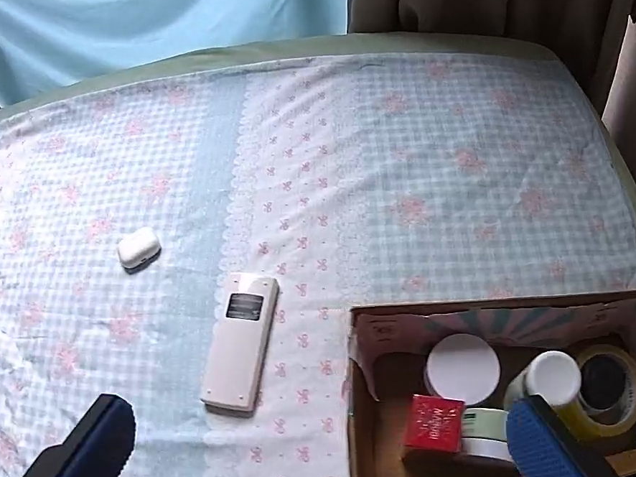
width of the white remote control in scene - 6.1cm.
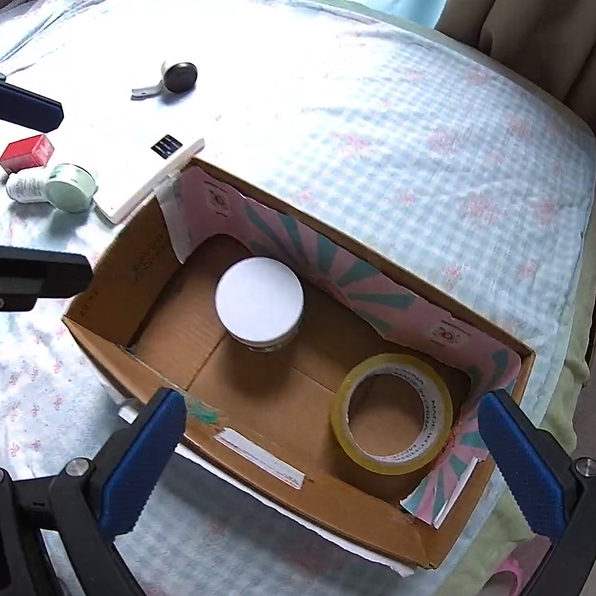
width of the white lid seen at (x=258, y=296) in scene - 6.9cm.
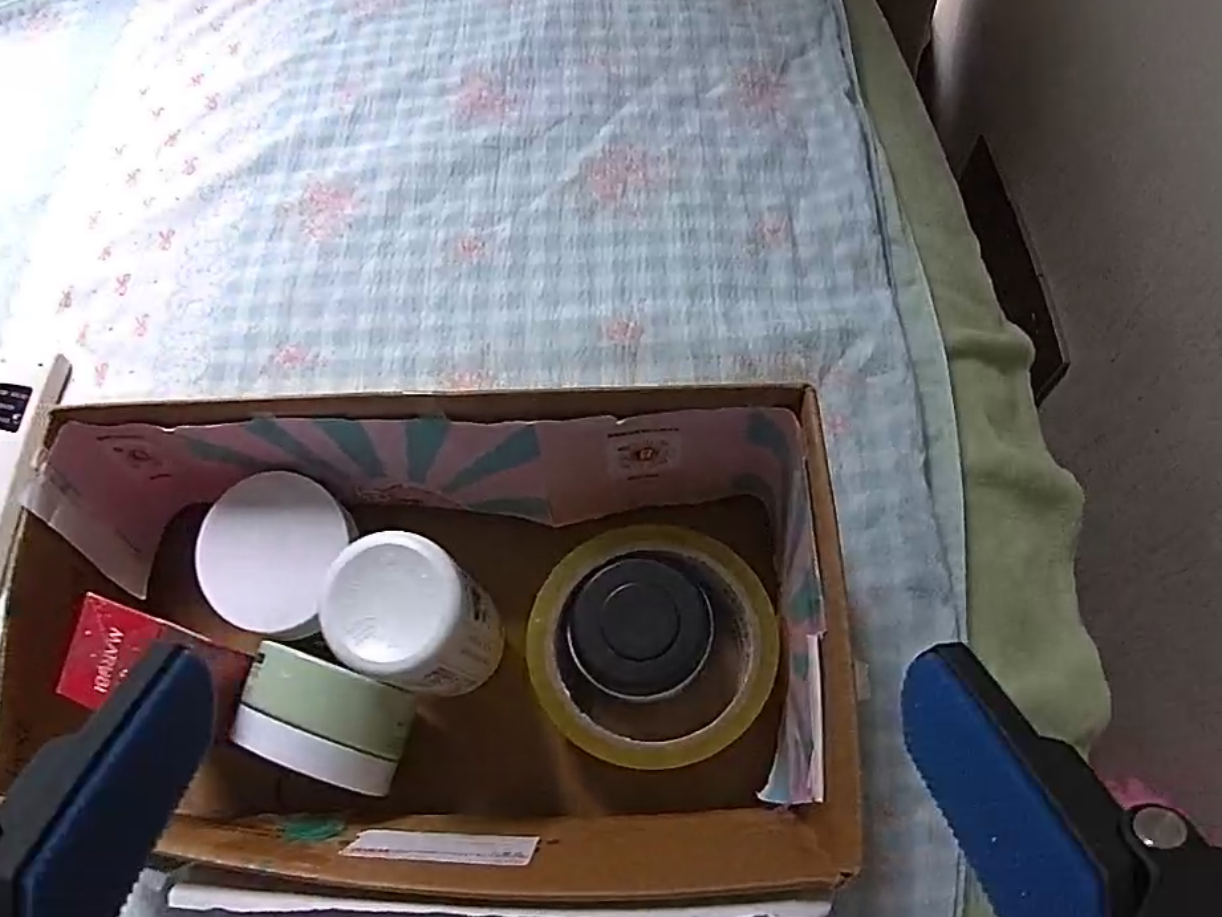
width of the yellow tape roll in scene - 9.6cm.
